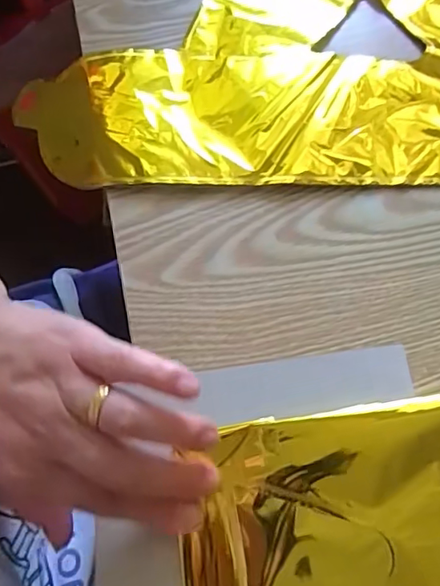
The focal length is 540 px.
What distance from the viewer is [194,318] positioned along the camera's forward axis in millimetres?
304

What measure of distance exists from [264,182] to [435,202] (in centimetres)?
10.4

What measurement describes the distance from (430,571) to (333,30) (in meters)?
0.334

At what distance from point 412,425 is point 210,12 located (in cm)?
31.2

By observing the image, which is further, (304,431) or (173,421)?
(304,431)

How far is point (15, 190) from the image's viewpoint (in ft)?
4.537

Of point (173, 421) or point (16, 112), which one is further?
point (16, 112)

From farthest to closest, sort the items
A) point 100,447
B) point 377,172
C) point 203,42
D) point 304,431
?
point 203,42, point 377,172, point 304,431, point 100,447

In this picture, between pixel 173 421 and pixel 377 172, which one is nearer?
pixel 173 421

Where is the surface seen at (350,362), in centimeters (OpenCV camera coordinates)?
(7.1, 3.5, 28.4)

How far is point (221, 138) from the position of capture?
1.100 feet

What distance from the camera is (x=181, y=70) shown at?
367 mm

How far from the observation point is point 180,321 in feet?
0.998

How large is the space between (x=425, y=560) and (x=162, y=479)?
0.123 metres

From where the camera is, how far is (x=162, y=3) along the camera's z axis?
0.394 meters

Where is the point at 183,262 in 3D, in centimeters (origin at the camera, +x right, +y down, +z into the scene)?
(-2.0, -2.0, 31.6)

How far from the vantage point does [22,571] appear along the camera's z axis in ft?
0.966

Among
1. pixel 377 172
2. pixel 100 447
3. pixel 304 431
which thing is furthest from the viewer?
pixel 377 172

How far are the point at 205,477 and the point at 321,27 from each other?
303 millimetres

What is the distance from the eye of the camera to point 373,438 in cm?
26.4

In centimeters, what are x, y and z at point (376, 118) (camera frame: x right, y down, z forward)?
(10.1, -11.3, 33.0)

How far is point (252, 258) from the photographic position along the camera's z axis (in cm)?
31.3

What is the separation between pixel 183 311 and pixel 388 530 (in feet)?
0.487
